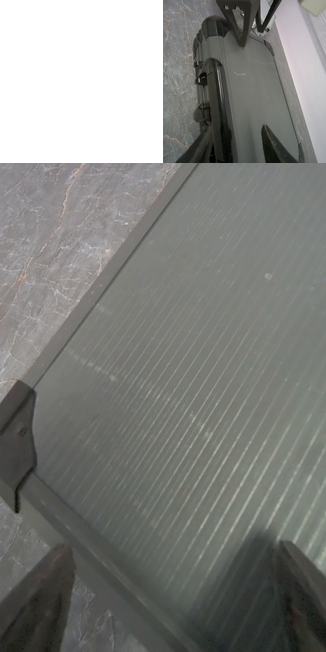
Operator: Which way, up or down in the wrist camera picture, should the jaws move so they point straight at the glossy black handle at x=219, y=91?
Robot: Up, toward the glossy black handle at x=219, y=91.
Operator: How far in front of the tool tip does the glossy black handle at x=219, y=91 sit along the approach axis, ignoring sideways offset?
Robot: I'd say 2.9 centimetres.
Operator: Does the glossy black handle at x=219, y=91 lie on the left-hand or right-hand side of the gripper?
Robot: Should be left.
